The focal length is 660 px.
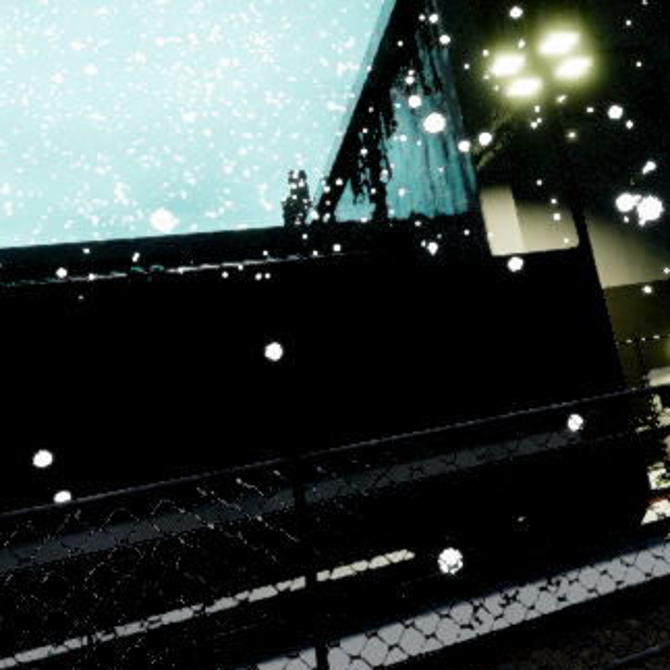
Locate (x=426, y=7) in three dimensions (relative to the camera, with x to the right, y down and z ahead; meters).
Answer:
(2.83, -9.89, 18.98)

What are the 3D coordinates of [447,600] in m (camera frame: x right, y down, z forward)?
(1.39, 3.05, 7.89)

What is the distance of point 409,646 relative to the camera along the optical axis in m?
6.89

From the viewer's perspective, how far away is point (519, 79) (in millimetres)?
14909

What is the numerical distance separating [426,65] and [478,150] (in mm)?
5304

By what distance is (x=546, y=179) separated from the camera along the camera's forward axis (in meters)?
18.1

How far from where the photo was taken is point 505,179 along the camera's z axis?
56.9 feet

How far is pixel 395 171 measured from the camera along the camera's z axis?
25.8m

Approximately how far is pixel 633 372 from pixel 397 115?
13.2 metres

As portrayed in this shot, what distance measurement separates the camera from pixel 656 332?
17.8 m

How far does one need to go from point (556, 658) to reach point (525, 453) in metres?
2.93

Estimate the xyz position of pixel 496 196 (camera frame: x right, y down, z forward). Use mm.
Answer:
(4478, -3816, 17226)

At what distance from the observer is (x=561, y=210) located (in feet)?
59.2

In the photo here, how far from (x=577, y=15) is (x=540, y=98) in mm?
3597

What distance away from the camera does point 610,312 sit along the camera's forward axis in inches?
696

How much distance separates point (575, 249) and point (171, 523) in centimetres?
611

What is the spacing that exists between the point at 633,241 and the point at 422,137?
26.7 ft

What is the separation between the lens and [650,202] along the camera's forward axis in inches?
174
